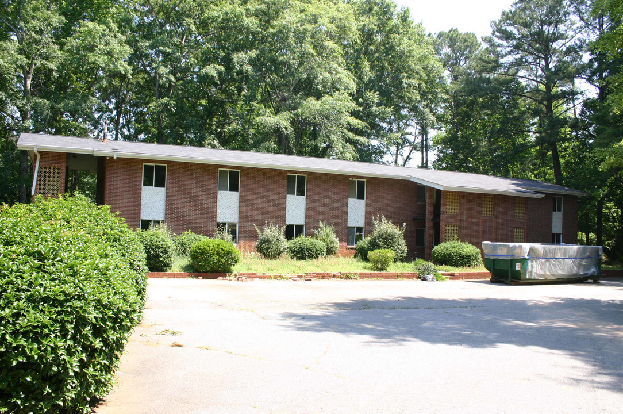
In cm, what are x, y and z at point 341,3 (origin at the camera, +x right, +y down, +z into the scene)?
(288, -1939, 4391)

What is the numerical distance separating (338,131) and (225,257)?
72.6 feet

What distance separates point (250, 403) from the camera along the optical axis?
5.02m

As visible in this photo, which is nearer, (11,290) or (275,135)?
(11,290)

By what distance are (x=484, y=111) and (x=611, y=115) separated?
520 inches

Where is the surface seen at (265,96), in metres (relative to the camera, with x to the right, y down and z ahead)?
(-4.06, -9.77, 40.84)

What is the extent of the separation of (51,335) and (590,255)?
23166 mm

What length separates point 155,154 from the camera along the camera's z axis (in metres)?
21.4

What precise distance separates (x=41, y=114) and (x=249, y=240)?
19.2 metres

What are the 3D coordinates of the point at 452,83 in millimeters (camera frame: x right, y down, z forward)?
(14033, -12368, 45938)

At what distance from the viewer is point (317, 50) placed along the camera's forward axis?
39.0 meters

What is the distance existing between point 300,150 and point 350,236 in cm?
1612

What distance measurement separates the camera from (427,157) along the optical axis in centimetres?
5128

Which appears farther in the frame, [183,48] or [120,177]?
[183,48]

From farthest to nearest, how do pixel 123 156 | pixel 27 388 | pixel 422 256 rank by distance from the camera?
1. pixel 422 256
2. pixel 123 156
3. pixel 27 388

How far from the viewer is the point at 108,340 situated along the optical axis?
429 cm

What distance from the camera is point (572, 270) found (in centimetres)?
2045

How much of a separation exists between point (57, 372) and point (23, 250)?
3.88 feet

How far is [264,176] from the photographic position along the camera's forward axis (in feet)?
80.1

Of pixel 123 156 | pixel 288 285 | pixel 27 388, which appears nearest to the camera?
pixel 27 388

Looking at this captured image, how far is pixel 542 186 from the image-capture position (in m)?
31.7

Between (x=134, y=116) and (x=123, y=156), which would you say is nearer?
(x=123, y=156)

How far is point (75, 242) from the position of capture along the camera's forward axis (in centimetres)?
503
